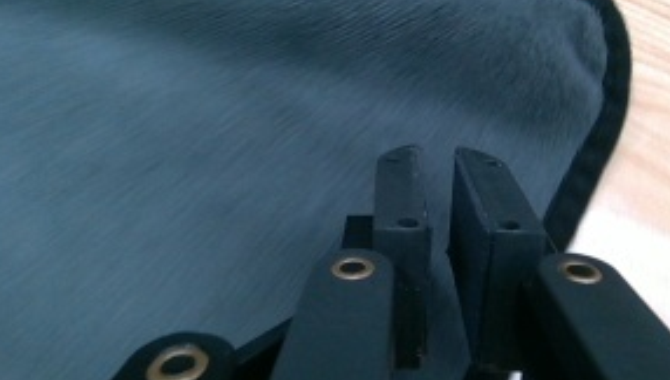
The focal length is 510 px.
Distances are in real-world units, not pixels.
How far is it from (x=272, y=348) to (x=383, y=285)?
0.02 m

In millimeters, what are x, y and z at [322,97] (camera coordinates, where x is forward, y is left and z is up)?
(133, 3, 24)

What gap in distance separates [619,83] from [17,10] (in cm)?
16.9

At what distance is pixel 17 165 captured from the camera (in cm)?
11.3

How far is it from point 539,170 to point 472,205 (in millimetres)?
48

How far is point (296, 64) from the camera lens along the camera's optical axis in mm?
137

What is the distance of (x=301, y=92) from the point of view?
133 mm

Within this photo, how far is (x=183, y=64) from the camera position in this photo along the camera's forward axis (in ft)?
0.44

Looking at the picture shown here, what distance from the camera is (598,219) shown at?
0.12 m

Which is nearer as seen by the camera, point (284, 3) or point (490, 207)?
point (490, 207)

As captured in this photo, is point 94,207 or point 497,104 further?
point 497,104

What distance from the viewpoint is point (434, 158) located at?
0.413 feet

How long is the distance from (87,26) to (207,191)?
0.204ft

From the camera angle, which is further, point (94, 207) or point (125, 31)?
point (125, 31)

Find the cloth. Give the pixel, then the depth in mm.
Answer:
(190, 69), 135 mm

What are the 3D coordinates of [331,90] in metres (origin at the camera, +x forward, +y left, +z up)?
(0.135, 0.001, 0.026)

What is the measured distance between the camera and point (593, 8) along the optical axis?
0.512 ft

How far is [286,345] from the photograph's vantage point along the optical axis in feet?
0.19
